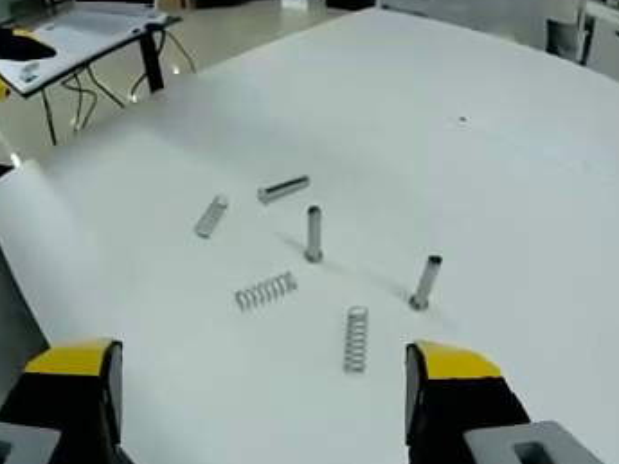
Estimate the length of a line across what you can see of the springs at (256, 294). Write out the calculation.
Physical size ≈ 5.6 cm
Edge pixels: (235, 303), (296, 280)
Size in the image = sqrt((296 - 235)^2 + (303 - 280)^2) = 65 px
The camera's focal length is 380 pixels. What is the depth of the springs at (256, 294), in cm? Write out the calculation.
Depth = focal length * physical size / size in the image = 380 * 5.6 / 65 = 32.7 cm
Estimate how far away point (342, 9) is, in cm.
425.5
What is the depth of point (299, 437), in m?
0.21
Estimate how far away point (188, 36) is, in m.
3.71
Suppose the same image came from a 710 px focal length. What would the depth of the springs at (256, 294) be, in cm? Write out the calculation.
Depth = focal length * physical size / size in the image = 710 * 5.6 / 65 = 61.2 cm
